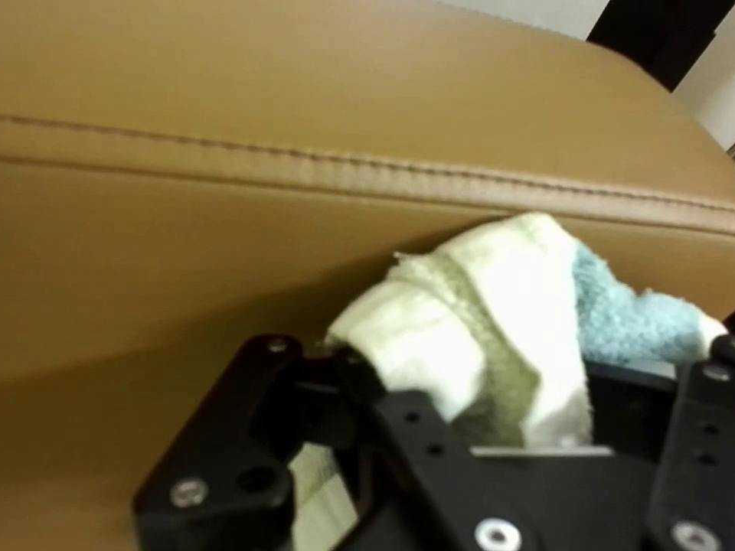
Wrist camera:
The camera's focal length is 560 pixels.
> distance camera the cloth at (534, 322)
0.121 metres
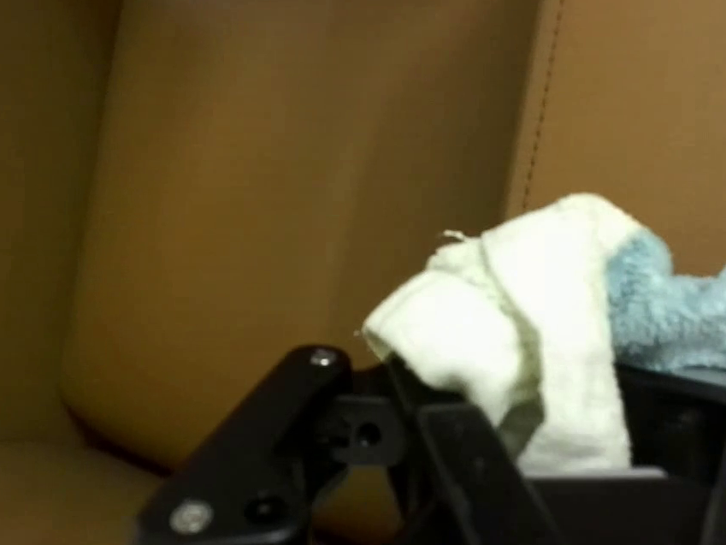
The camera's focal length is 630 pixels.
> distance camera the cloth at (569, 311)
0.121 metres
